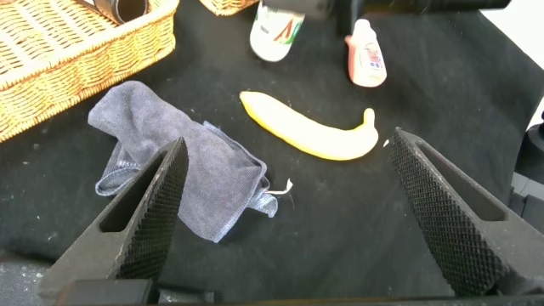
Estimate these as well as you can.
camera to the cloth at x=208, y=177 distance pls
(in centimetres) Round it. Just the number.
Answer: 24
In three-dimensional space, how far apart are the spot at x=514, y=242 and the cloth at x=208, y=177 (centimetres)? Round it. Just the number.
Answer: 21
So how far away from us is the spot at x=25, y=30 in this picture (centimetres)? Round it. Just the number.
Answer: 28
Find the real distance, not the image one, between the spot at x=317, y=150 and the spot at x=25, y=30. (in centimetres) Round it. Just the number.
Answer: 34
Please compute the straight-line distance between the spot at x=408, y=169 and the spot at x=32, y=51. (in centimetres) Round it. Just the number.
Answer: 35
